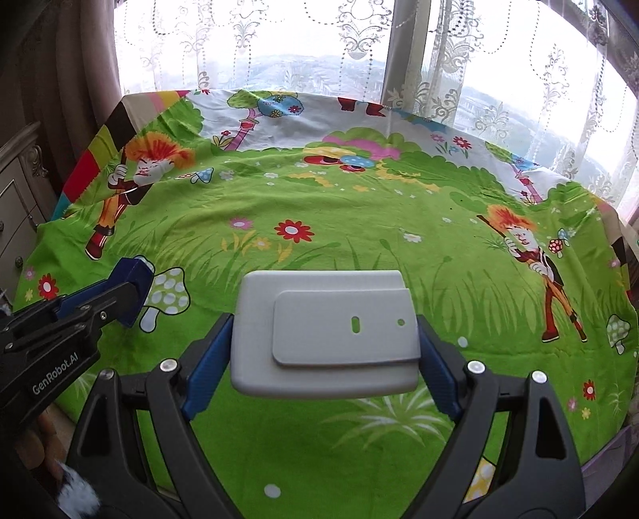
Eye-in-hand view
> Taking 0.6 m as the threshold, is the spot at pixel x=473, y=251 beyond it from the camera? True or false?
false
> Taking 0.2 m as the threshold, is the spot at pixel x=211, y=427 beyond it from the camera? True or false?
false
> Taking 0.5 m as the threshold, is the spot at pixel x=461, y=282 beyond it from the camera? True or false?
false
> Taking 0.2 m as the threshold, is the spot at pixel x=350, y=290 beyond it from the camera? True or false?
false
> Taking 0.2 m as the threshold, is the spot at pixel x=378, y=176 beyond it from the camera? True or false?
true
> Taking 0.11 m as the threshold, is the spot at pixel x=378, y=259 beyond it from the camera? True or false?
true
